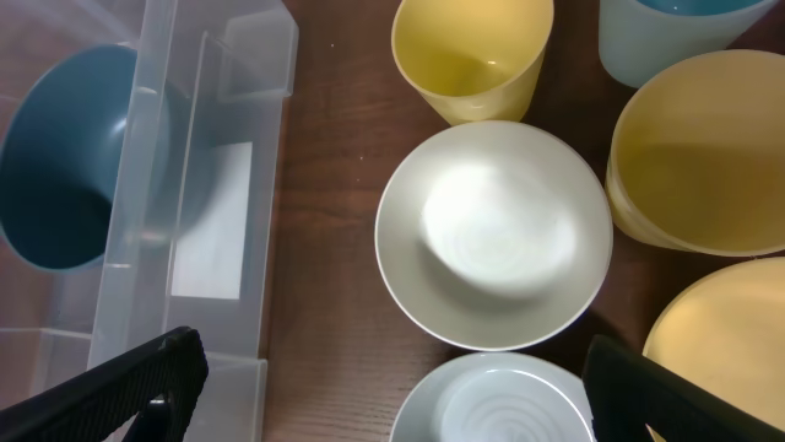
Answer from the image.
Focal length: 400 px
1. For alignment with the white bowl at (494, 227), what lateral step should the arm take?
6.4 cm to the right
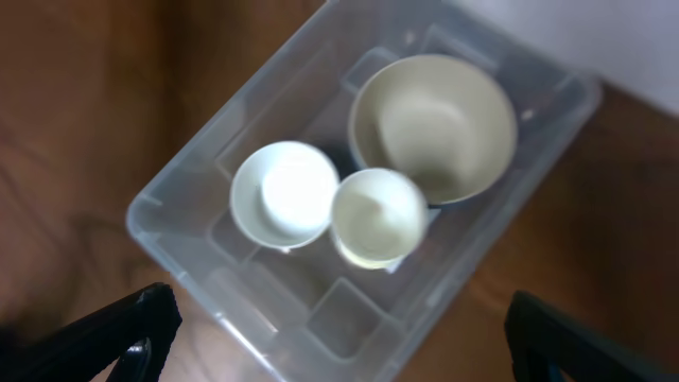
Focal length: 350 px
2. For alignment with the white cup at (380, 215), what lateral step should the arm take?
3.6 cm to the right
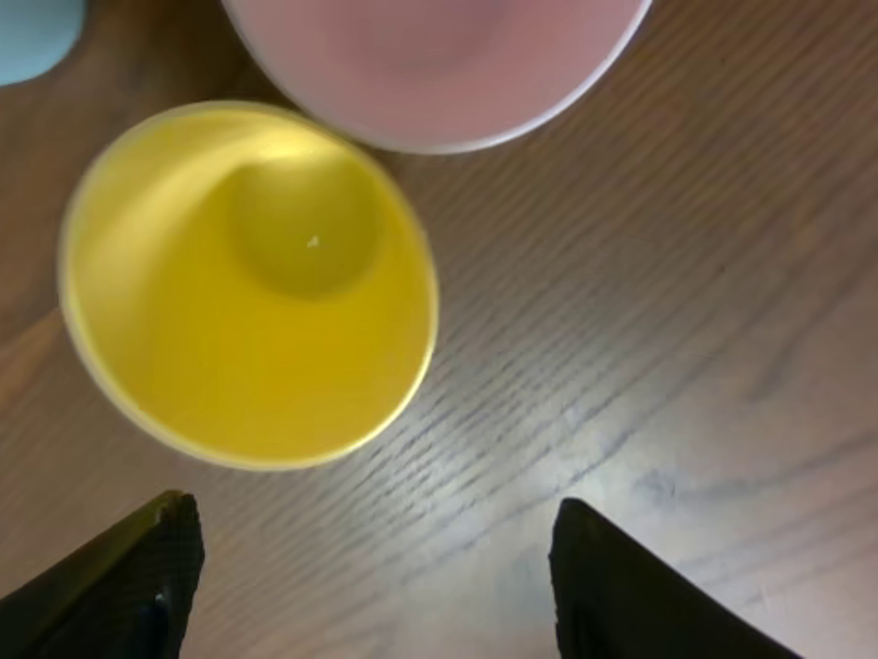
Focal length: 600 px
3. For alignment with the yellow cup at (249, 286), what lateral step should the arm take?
3.9 cm to the left
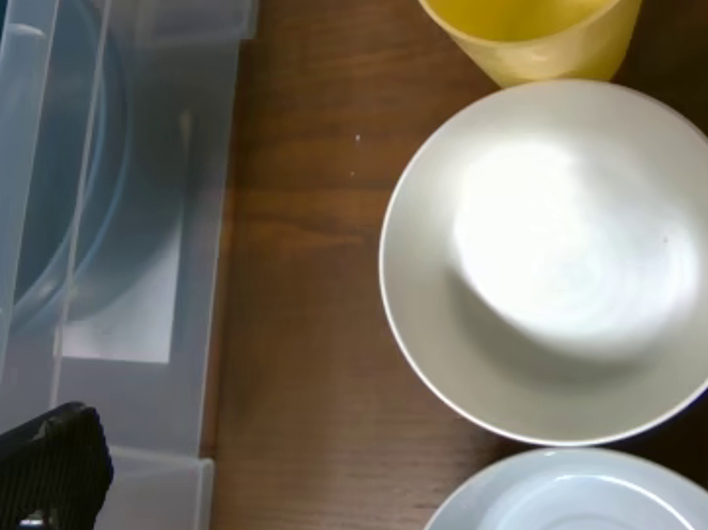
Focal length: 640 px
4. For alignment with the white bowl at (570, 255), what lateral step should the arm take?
6.4 cm to the right
